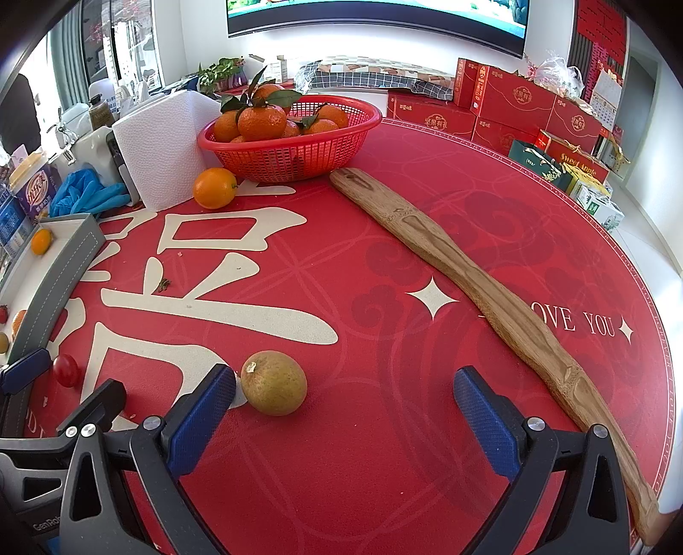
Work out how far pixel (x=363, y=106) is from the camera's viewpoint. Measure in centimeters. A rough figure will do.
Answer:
22 cm
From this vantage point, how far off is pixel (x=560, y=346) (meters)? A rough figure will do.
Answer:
0.11 m
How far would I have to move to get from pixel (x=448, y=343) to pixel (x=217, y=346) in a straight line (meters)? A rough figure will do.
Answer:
0.12 m
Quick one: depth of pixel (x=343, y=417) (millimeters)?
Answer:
104 mm
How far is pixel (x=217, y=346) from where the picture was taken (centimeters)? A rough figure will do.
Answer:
12 cm
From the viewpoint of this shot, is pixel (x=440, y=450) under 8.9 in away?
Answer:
Yes
